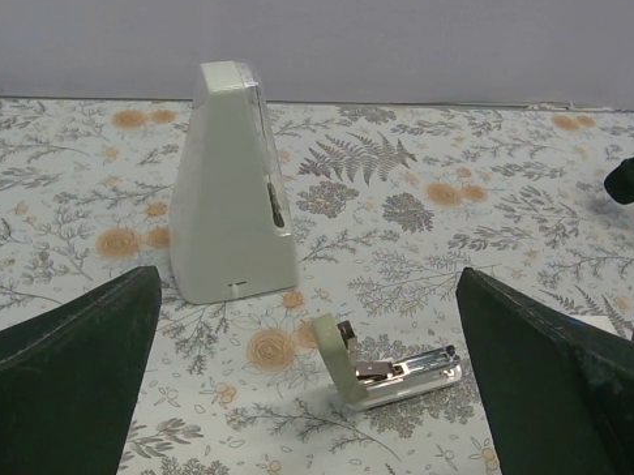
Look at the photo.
The range from the camera to the spot at pixel [174, 405] is 0.387 metres.
Of the spot at pixel [630, 371] and the spot at pixel [69, 51], the one farther from the camera is the spot at pixel [69, 51].
From the spot at pixel [630, 371] to the spot at pixel [115, 449] it is 0.107 metres.
The estimated depth of the spot at pixel [88, 112] from the camera is 0.612 metres.
A string stretched from the spot at pixel [467, 158] to the spot at pixel [435, 154] would measure 0.043 metres.
In camera coordinates, the spot at pixel [467, 158] has a depth of 0.651 metres.
Seen from the camera, of the spot at pixel [435, 154] and the spot at pixel [115, 449] the further one is the spot at pixel [435, 154].
